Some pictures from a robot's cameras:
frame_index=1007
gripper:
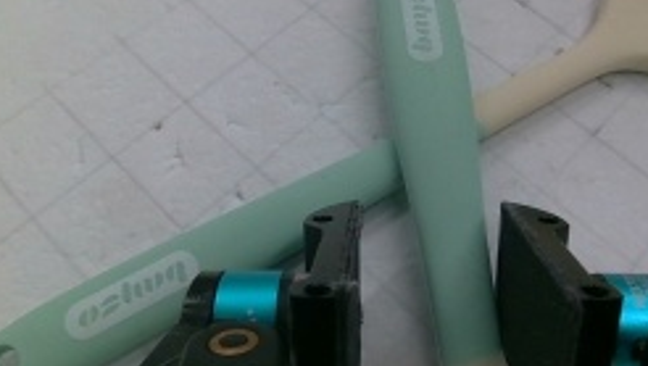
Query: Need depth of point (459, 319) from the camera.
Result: ~8.5 cm
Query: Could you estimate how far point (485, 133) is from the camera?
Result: ~12.2 cm
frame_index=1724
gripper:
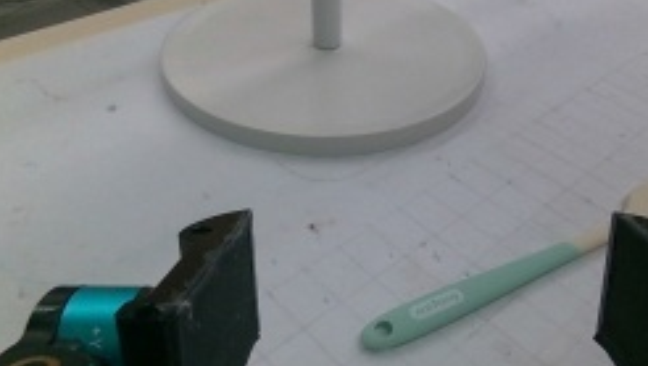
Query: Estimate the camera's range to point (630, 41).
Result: ~41.4 cm
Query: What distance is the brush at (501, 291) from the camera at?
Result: ~23.3 cm
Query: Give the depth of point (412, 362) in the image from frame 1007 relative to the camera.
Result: ~10.4 cm
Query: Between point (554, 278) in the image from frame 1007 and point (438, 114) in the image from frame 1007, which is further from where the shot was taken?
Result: Point (438, 114) in the image from frame 1007
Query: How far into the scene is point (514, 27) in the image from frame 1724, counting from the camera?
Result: ~43.0 cm
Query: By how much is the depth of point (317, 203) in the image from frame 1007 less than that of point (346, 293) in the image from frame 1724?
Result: 13.1 cm
